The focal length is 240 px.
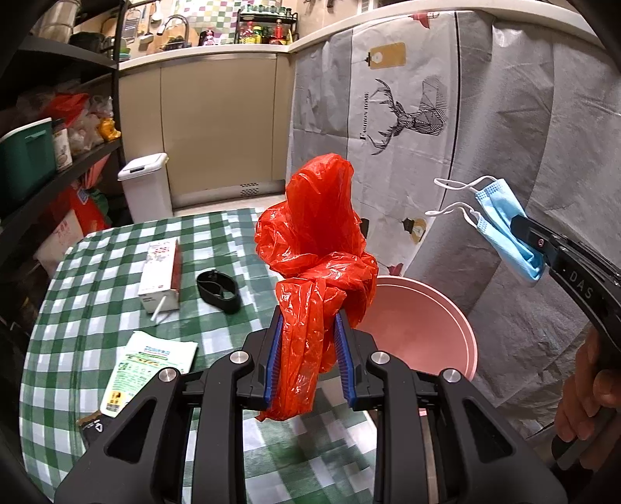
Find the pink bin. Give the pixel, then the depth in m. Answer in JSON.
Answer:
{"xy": [419, 330], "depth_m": 0.411}

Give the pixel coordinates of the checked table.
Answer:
(97,271)

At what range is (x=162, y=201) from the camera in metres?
0.83

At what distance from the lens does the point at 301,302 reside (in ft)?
0.36

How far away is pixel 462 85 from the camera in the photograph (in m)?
0.27

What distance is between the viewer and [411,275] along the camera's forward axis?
0.44m

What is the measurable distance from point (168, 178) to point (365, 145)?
3.136 ft

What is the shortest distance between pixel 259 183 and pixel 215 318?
1093 mm

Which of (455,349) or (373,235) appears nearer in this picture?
(455,349)

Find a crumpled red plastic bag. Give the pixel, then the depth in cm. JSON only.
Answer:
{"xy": [318, 248], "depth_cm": 12.9}

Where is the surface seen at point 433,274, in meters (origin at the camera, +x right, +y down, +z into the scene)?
(0.216, 0.038, 0.380)

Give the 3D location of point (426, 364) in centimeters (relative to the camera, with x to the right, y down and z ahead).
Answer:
(22.5, 21.9, 38.9)

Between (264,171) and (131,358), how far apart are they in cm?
115.7

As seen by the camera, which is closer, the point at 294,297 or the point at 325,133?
the point at 294,297

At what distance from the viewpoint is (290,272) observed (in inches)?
5.05

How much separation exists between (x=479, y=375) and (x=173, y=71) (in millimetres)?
1441

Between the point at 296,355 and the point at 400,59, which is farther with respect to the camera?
the point at 400,59

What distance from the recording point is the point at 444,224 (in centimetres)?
35.1

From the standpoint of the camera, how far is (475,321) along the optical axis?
13.93 inches

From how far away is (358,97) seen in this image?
1.642 ft
